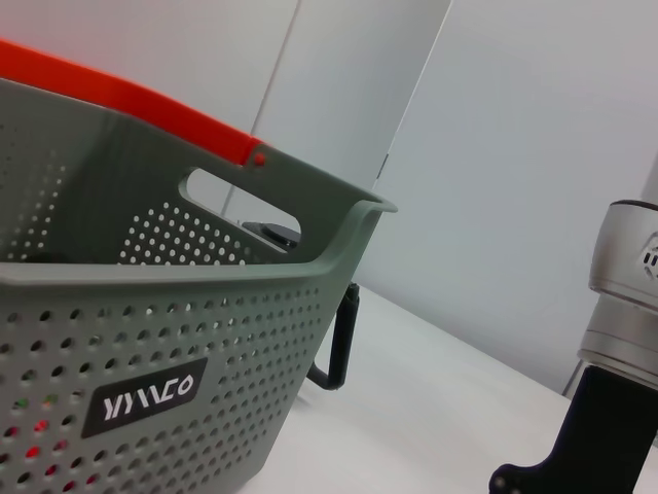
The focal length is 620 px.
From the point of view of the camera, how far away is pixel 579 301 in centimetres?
89.7

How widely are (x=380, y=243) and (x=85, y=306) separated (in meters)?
0.828

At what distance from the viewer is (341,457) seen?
0.469 metres

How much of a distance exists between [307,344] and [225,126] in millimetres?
186

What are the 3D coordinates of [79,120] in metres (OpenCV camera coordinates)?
(-0.172, -0.093, 0.449)

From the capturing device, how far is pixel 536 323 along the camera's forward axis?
3.026 feet

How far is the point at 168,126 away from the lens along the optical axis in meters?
0.471

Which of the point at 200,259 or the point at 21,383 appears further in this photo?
the point at 200,259

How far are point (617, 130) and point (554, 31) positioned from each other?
0.527ft

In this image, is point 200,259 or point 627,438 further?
point 200,259

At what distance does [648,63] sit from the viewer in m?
0.833

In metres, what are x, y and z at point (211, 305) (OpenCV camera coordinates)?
(-0.045, 0.021, 0.251)

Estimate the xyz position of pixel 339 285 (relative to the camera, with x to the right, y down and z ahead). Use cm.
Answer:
(1.0, 1.9, 35.7)

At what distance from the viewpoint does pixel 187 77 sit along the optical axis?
1.779 ft

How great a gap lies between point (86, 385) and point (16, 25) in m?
0.293

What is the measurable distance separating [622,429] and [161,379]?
227 millimetres

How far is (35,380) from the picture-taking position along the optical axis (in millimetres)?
196

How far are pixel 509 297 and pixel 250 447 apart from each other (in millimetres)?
664

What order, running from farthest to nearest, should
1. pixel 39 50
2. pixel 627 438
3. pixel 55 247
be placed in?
pixel 55 247, pixel 39 50, pixel 627 438

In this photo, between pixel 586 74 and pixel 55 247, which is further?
pixel 586 74

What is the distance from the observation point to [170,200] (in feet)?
1.545

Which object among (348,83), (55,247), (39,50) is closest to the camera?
(39,50)

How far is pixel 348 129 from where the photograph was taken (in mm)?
826
